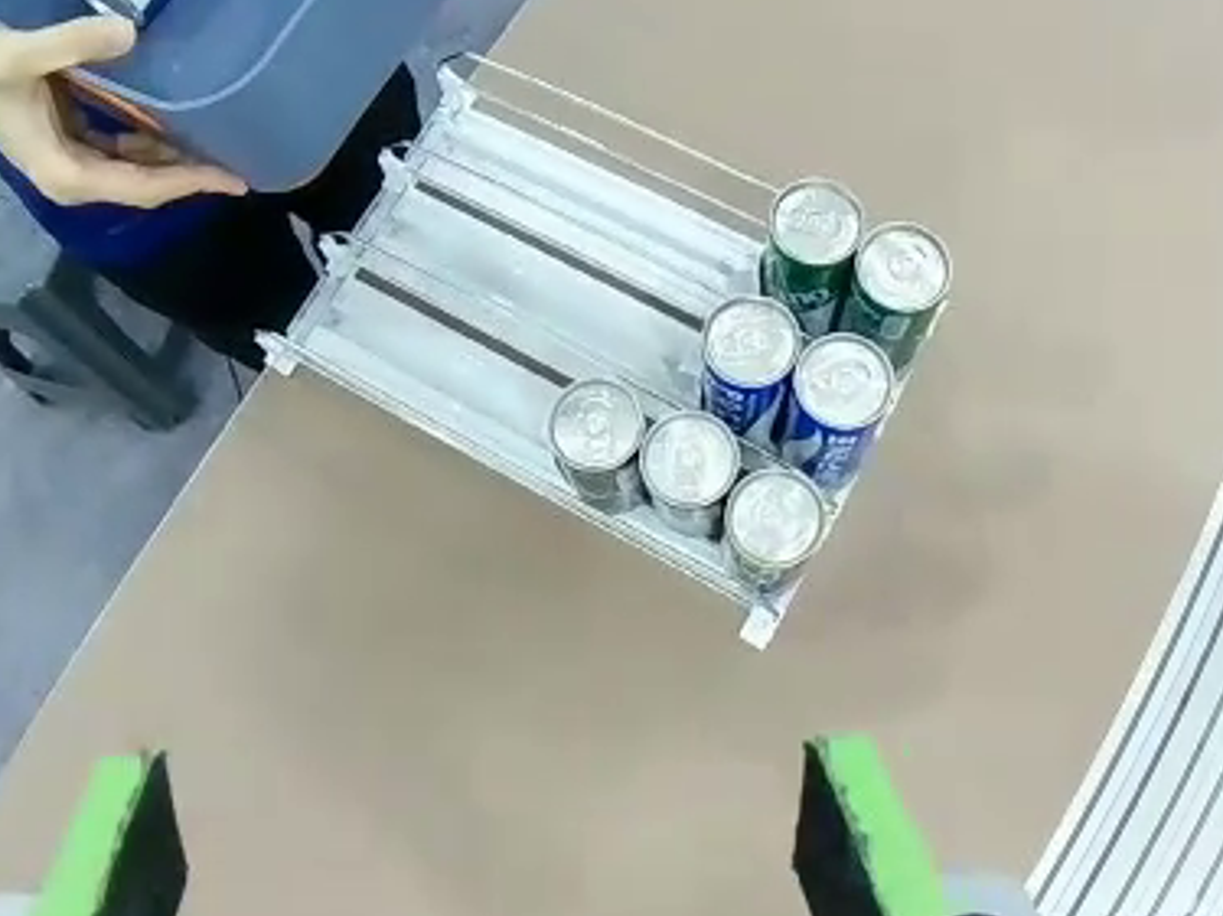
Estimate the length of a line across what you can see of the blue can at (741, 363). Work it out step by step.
Physical span: about 4.5 cm
Opposite edges: (703, 352), (788, 378)
Span in the image = sqrt((788 - 703)^2 + (378 - 352)^2) = 89 px
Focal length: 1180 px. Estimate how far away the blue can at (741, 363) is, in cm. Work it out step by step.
Distance from the camera = focal length * physical span / span in the image = 1180 * 4.5 / 89 = 59.7 cm
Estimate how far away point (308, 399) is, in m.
0.783
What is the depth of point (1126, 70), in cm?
75.5
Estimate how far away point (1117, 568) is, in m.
0.661
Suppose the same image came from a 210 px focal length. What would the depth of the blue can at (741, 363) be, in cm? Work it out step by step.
Distance from the camera = focal length * physical span / span in the image = 210 * 4.5 / 89 = 10.6 cm
